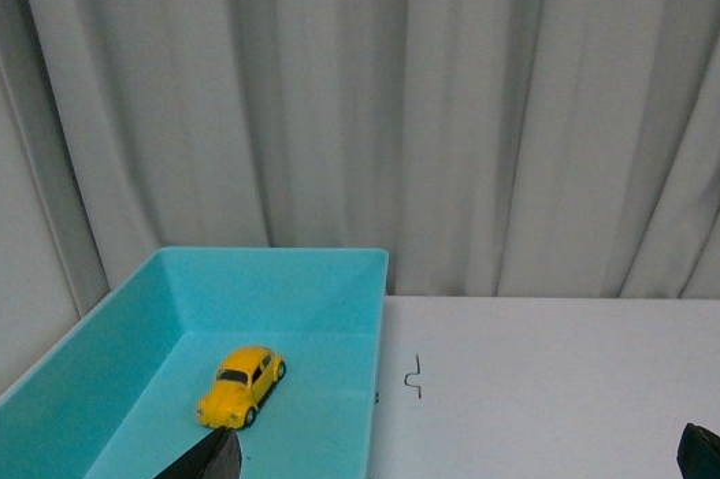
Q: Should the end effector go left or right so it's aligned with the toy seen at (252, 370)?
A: Left
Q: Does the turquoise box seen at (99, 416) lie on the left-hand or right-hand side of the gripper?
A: Left
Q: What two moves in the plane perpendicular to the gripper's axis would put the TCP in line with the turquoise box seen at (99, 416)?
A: 0.255m left, 0.223m down
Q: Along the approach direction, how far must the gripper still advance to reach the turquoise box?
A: Roughly 0.265m
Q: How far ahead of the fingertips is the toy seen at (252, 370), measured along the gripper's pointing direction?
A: Roughly 0.305m
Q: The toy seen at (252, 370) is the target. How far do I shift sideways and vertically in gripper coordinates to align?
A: 0.136m left, 0.205m down
